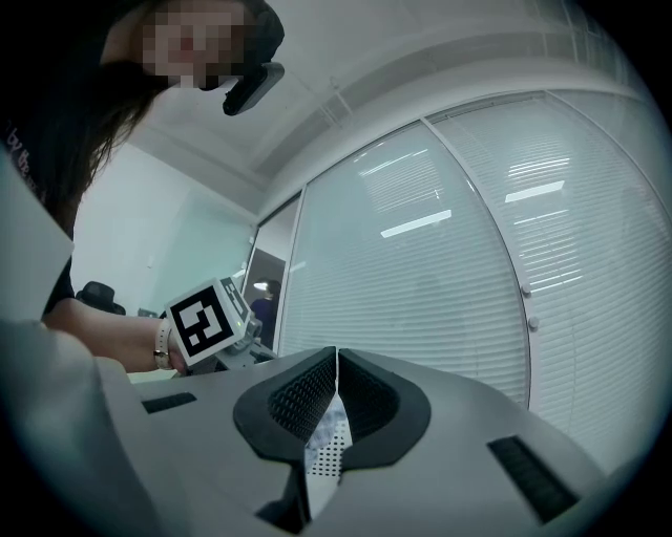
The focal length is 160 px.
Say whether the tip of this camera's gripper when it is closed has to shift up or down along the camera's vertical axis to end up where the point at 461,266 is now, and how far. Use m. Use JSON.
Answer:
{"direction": "up", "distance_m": 0.058}

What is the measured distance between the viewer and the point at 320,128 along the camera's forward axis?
144.8 cm

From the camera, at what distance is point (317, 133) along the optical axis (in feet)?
4.923

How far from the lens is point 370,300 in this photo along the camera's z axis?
56.2 cm

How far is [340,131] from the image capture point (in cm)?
122.9

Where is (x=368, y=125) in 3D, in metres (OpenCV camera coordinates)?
(0.246, -1.140, 0.990)

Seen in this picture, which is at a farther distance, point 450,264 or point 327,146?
point 327,146

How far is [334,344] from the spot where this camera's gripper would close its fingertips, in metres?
0.537

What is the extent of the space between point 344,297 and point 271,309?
0.785 metres

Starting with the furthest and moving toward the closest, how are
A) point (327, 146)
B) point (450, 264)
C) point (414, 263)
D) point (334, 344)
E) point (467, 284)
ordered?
1. point (327, 146)
2. point (334, 344)
3. point (414, 263)
4. point (450, 264)
5. point (467, 284)

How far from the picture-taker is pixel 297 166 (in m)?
1.507

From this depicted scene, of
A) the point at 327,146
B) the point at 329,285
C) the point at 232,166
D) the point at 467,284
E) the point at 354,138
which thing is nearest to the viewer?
the point at 467,284

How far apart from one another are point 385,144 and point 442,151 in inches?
14.89

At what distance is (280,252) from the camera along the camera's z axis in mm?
1307

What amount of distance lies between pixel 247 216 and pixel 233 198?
38.4cm

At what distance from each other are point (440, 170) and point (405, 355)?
731mm

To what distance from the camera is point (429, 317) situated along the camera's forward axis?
422mm

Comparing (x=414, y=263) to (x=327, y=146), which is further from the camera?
(x=327, y=146)

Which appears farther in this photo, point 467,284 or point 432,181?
point 432,181

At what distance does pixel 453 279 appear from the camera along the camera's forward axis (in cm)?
41.4

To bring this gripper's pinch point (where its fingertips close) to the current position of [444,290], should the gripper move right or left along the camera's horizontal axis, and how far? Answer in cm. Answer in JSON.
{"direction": "right", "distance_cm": 33.1}

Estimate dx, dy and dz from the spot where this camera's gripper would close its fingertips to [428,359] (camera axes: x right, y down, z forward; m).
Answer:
(0.272, 0.209, 0.275)

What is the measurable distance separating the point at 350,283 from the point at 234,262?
1.285m

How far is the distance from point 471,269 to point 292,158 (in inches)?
85.56

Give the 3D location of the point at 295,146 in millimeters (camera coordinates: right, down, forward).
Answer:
(-506, -1497, 1620)

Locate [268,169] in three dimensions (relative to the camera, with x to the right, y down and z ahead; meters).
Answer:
(-0.933, -1.349, 1.844)

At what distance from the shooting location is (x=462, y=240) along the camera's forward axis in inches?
16.77
